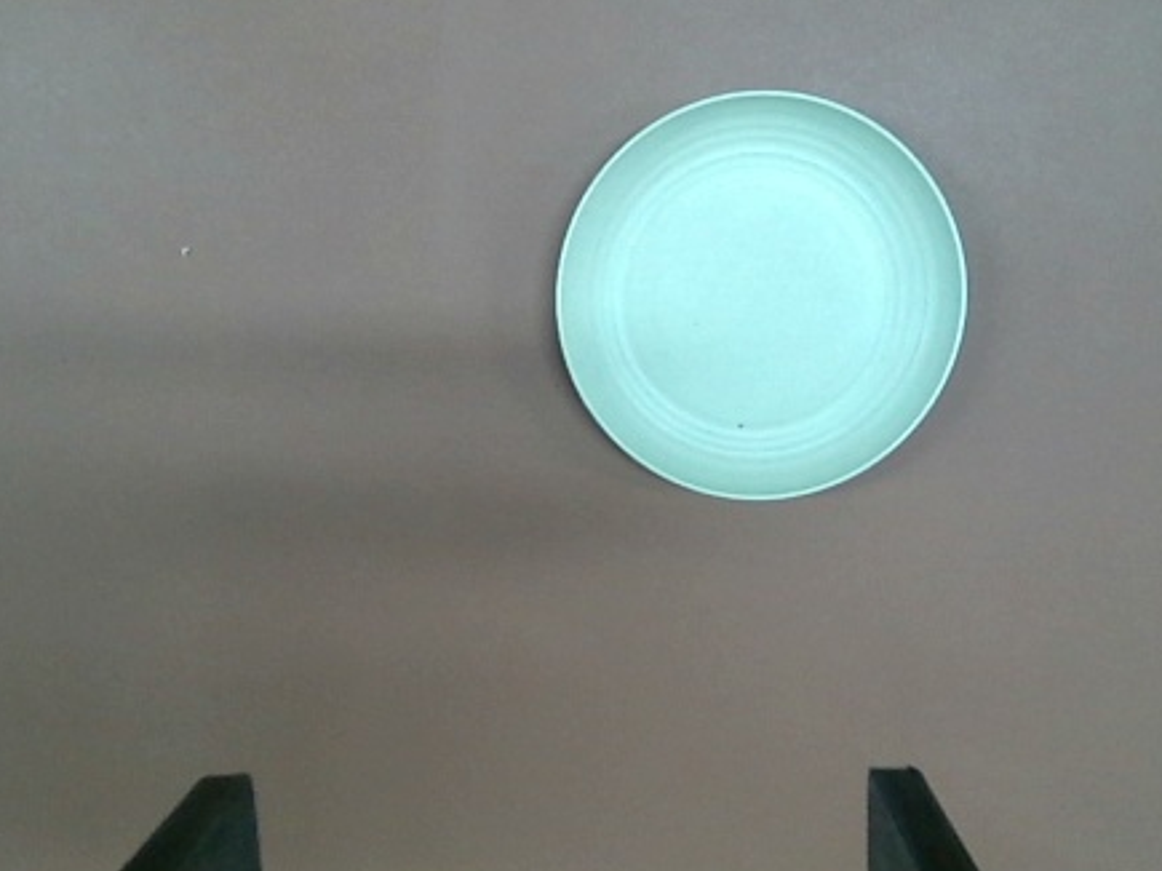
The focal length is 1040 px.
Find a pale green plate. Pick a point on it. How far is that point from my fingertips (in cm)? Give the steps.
Where the fingertips would meet: pixel (563, 789), depth ≈ 16.4 cm
Pale green plate: pixel (759, 295), depth ≈ 58.6 cm
Ahead = object depth − fingertip depth = 58.6 − 16.4 = 42.2 cm
Right of the fingertips ≈ 8.3 cm
Down from the fingertips ≈ -12.6 cm
Distance = √(ahead² + right² + down²) = √(42.2² + 8.3² + (-12.6)²) = 44.8 cm
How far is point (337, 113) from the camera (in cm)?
58.3
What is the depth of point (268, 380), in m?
0.614
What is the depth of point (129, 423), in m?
0.624
